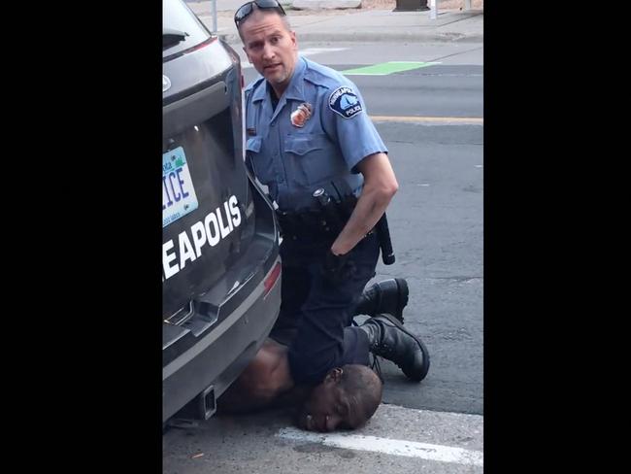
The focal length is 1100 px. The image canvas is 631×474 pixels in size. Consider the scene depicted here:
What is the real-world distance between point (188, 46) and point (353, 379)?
132 cm

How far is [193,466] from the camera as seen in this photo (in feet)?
11.9

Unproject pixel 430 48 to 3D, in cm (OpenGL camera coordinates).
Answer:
(176, 288, -1680)

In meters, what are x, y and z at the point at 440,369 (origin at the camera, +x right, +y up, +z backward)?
(0.50, -0.53, -4.40)

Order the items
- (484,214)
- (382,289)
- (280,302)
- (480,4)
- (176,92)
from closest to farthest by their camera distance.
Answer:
1. (484,214)
2. (176,92)
3. (280,302)
4. (382,289)
5. (480,4)

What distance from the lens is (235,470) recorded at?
3576 millimetres

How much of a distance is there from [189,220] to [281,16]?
41.3 inches

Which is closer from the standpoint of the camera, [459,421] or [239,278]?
[239,278]

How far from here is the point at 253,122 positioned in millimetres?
3898

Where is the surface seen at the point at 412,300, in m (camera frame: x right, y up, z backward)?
(0.46, -0.30, -5.25)

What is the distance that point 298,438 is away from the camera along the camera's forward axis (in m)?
3.76

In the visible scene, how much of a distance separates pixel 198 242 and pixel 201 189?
6.0 inches

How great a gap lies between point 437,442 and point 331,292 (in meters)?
0.62

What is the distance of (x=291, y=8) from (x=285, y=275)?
1917 cm

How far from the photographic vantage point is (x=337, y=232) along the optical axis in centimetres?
385

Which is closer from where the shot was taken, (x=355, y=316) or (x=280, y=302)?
(x=280, y=302)

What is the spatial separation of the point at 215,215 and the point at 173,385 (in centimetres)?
58

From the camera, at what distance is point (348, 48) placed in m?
17.3

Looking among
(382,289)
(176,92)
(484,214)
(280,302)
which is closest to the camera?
(484,214)

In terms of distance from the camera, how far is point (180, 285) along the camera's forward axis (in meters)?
2.92

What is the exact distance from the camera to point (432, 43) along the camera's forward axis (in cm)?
1738

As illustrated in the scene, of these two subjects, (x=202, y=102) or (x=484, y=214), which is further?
(x=202, y=102)

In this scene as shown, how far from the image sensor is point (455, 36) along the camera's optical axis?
57.5 feet
